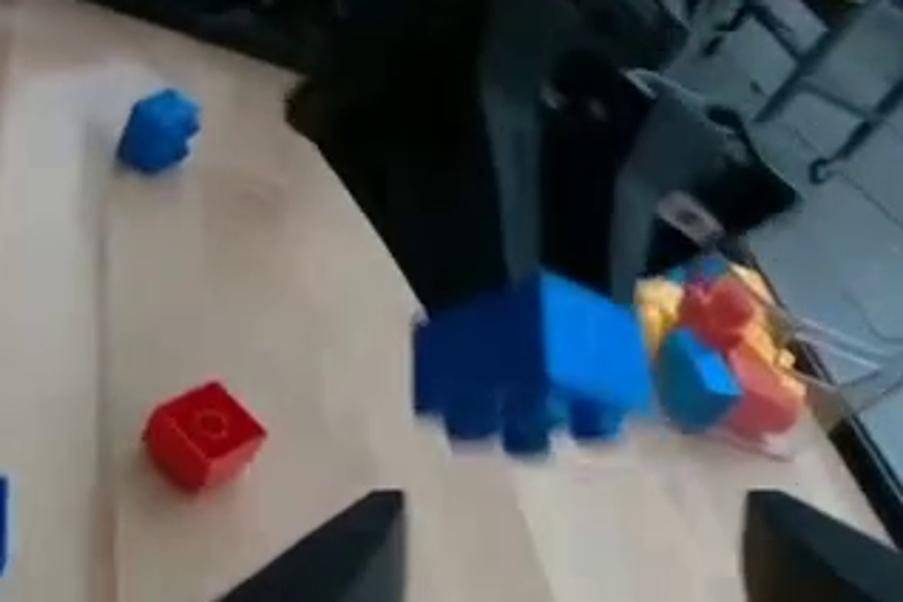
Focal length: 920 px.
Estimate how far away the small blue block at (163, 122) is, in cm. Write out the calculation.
True span ~ 4.2 cm
Edge pixels: (145, 171), (175, 91)
Apparent span = sqrt((175 - 145)**2 + (171 - 91)**2) = 85 px
Distance from the camera = focal length * true span / apparent span = 920 * 4.2 / 85 = 45.5 cm
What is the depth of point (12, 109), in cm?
44.6
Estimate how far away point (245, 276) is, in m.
0.452
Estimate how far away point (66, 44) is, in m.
0.505
